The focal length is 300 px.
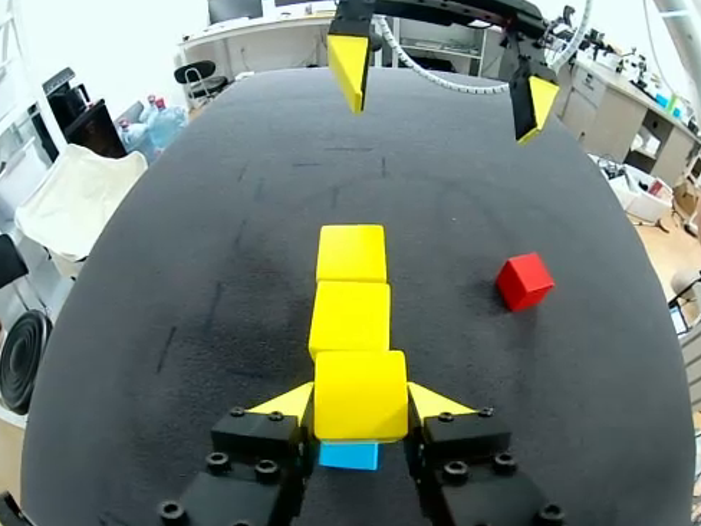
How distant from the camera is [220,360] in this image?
197 mm

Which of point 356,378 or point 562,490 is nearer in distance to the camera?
point 356,378

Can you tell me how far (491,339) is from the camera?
198mm

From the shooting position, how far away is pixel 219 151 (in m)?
0.369

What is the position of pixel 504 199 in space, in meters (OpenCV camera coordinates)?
(0.165, -0.070, 0.290)

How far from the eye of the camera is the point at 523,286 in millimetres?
189

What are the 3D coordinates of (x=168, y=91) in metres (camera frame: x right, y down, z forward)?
(-1.606, -1.518, 1.990)

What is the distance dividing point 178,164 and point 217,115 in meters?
0.150

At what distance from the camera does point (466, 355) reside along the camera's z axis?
0.631 ft

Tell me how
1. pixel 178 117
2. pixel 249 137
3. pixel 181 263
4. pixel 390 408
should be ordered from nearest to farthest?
pixel 390 408, pixel 181 263, pixel 249 137, pixel 178 117

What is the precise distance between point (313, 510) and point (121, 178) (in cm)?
137.8

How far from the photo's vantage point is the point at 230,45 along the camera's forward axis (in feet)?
7.960

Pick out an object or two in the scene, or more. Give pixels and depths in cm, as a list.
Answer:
- blue cube (349, 457): 13.2 cm
- end yellow cube (361, 393): 9.3 cm

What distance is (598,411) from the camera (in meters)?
0.150

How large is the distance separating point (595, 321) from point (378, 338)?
0.725 feet

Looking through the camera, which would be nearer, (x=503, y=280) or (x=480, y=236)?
(x=503, y=280)

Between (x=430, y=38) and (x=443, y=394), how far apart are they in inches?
114.42

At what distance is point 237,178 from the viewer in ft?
1.063
